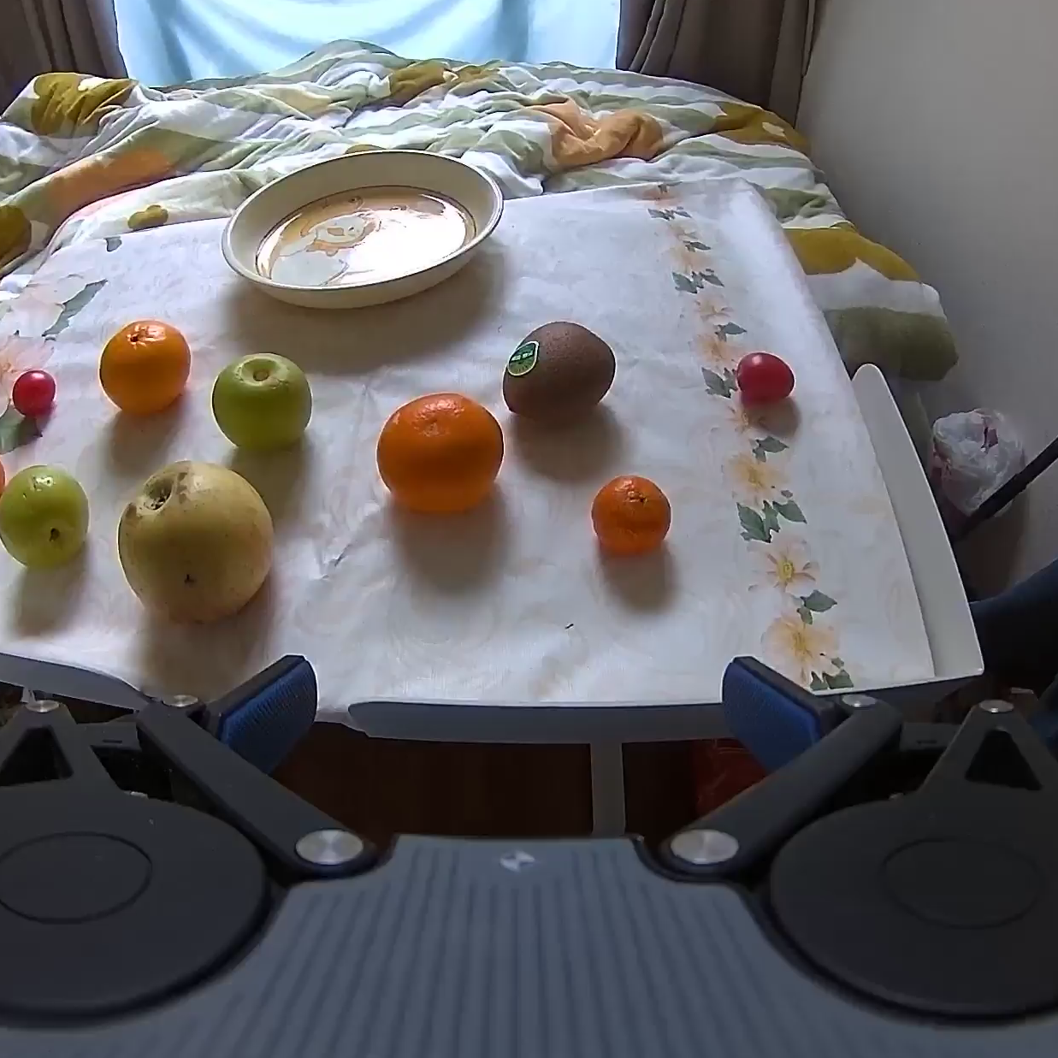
### After mirroring the image horizontally, which of the two has the smaller x coordinate, the red tomato near [764, 377] or the kiwi?
the red tomato

### Someone behind the camera has a finger on the red tomato near [764, 377]. Should I tell them to slide it left or right to reach the kiwi?
left

